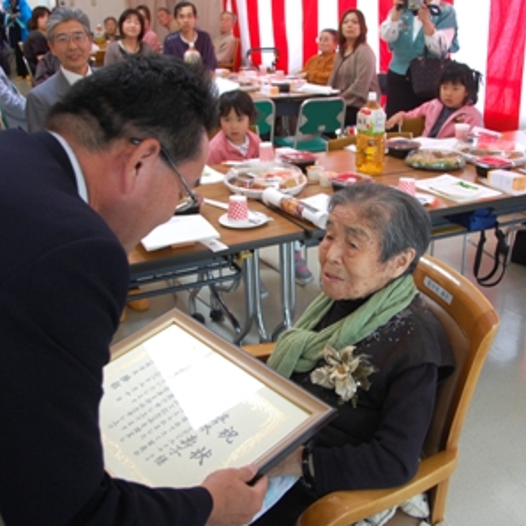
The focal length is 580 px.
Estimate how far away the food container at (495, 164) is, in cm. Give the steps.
Edge pixels: (476, 173), (510, 161)
Real size: about 17.3 cm
Apparent size = sqrt((510 - 476)^2 + (173 - 161)^2) = 36 px
Distance = focal length * real size / apparent size = 580 * 17.3 / 36 = 278.7 cm
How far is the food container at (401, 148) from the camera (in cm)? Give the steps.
Edge pixels: (387, 143), (419, 147)
Real size: about 17.0 cm
Apparent size = sqrt((419 - 387)^2 + (147 - 143)^2) = 32 px
Distance = focal length * real size / apparent size = 580 * 17.0 / 32 = 308.1 cm
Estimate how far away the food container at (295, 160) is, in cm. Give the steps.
Edge pixels: (279, 153), (310, 165)
Real size: about 16.5 cm
Apparent size = sqrt((310 - 279)^2 + (165 - 153)^2) = 33 px
Distance = focal length * real size / apparent size = 580 * 16.5 / 33 = 290.0 cm
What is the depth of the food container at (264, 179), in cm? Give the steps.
Edge pixels: (224, 178), (306, 183)
Real size: about 35.7 cm
Apparent size = sqrt((306 - 224)^2 + (183 - 178)^2) = 82 px
Distance = focal length * real size / apparent size = 580 * 35.7 / 82 = 252.5 cm
